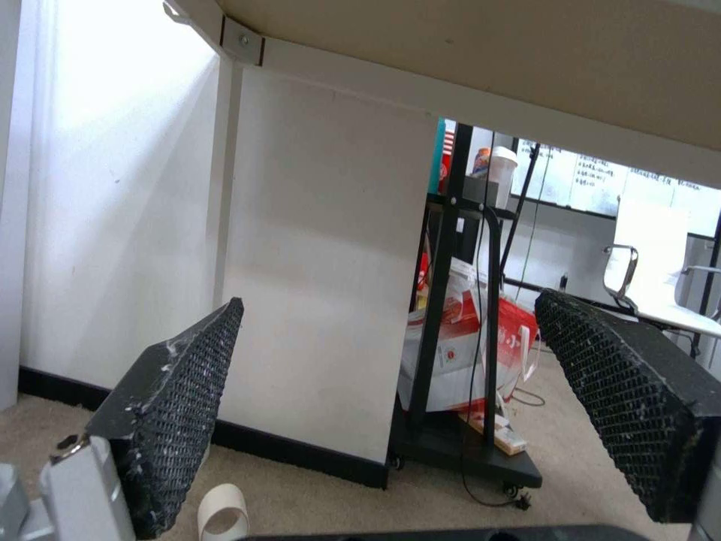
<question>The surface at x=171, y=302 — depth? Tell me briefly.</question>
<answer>83.4 cm or so.</answer>
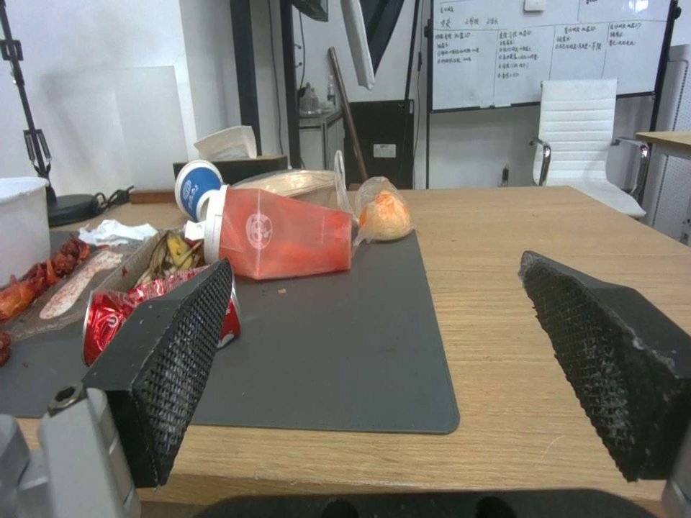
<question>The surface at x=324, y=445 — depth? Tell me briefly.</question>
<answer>23.3 cm or so.</answer>
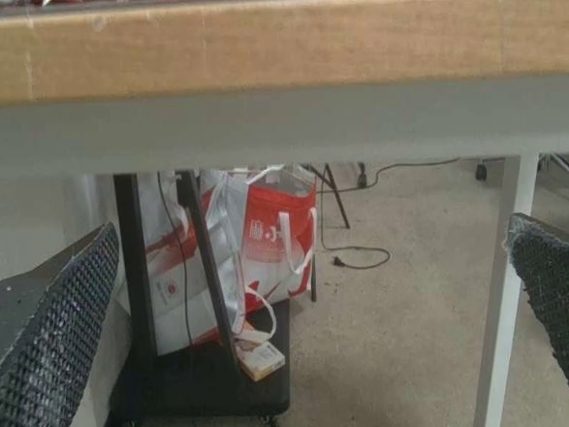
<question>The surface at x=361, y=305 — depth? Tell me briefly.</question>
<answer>153.1 cm or so.</answer>
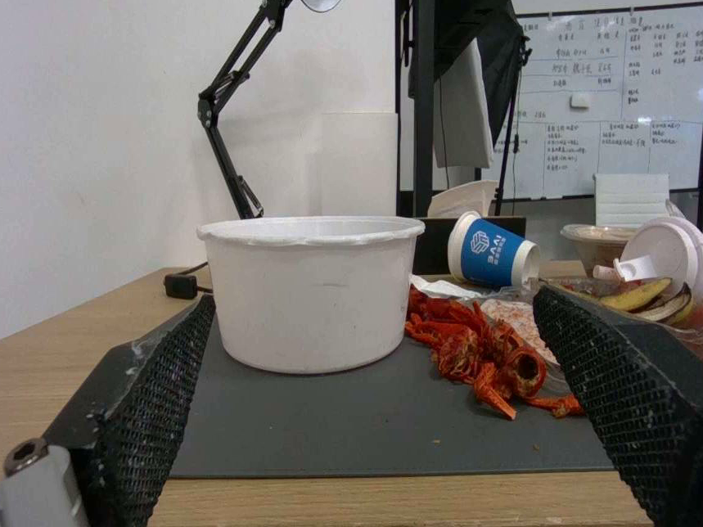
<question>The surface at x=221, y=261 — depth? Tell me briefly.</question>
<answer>32.6 cm or so.</answer>
